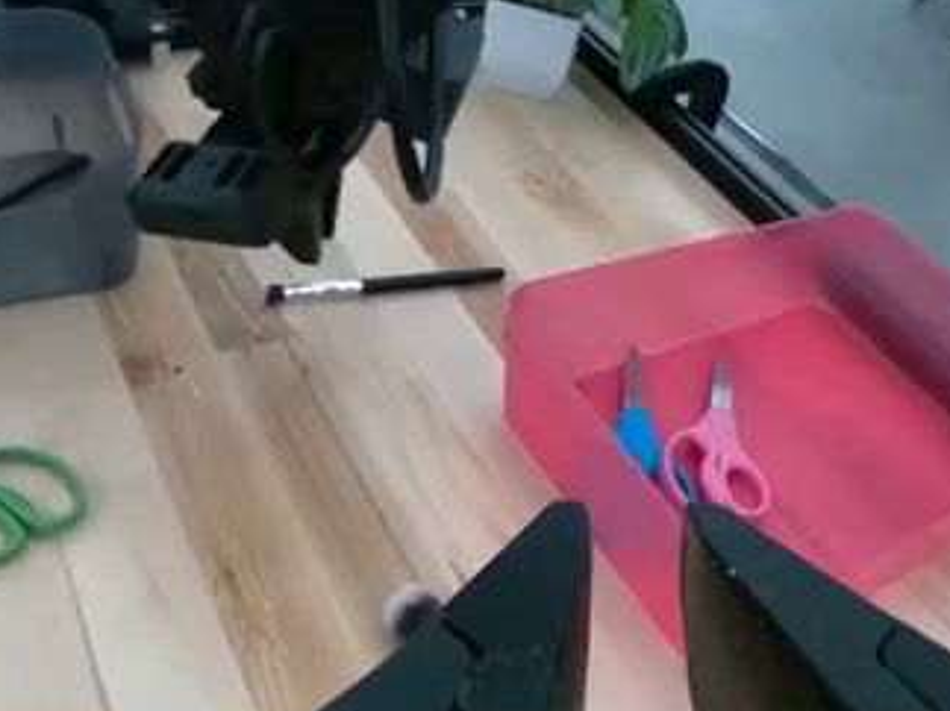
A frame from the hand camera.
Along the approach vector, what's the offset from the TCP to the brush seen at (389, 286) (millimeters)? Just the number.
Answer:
406
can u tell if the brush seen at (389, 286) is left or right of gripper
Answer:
left
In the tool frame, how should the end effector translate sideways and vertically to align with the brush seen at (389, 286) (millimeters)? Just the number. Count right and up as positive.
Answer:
-97, -79
